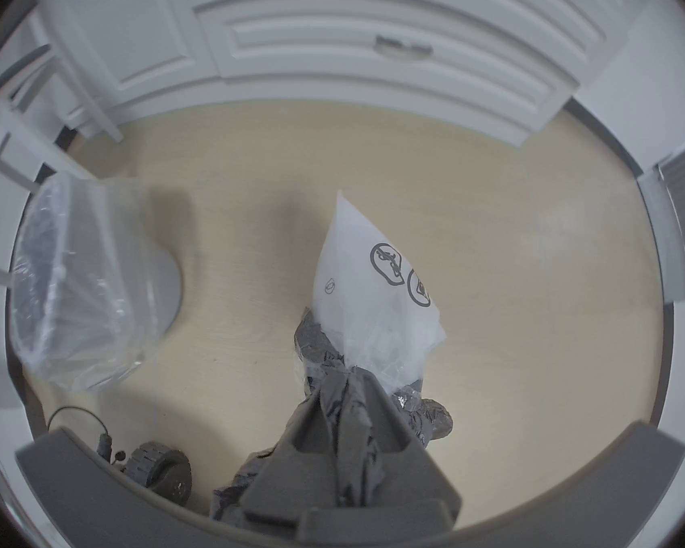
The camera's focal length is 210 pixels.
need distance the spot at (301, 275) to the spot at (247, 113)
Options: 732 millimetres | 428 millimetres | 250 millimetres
428 millimetres

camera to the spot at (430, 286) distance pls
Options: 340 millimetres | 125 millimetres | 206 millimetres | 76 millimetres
340 millimetres

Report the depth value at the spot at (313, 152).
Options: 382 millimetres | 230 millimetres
382 millimetres

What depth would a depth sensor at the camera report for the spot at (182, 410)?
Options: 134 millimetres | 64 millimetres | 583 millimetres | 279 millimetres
279 millimetres

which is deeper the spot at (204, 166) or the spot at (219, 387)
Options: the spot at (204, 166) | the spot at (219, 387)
the spot at (204, 166)

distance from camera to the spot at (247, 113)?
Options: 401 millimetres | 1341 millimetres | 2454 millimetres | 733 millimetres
401 millimetres

